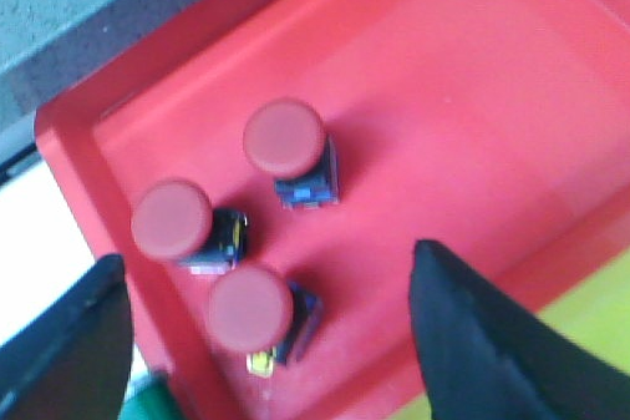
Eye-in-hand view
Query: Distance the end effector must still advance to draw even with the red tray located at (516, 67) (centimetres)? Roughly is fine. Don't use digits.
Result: Twenty-three centimetres
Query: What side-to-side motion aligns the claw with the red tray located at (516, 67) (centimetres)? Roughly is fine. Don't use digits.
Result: Right: thirteen centimetres
